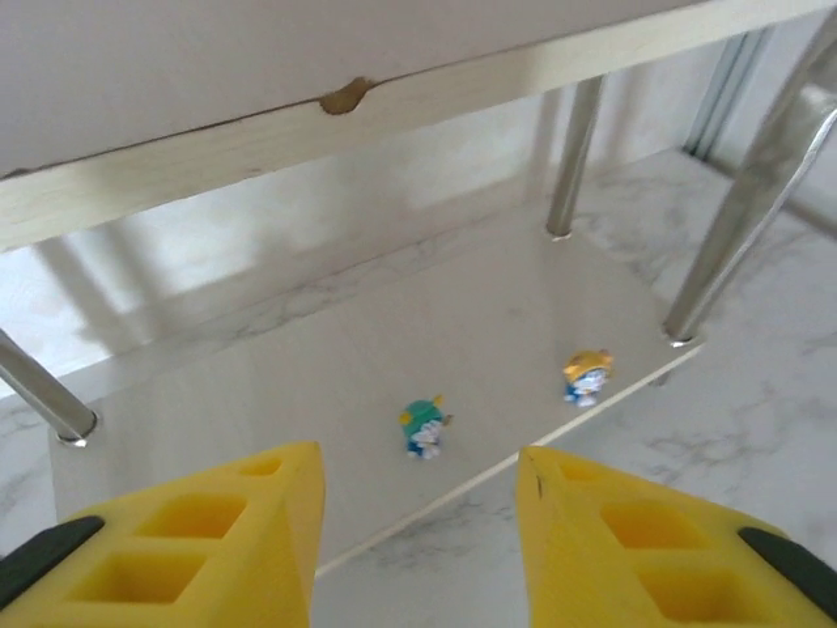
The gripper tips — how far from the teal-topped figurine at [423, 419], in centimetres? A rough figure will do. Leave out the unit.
25
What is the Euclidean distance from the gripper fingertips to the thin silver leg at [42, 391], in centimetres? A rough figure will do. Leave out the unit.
34
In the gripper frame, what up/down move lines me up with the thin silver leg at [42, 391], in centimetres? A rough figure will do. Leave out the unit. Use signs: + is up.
-14
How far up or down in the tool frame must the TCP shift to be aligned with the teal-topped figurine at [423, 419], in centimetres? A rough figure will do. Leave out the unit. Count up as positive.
-16
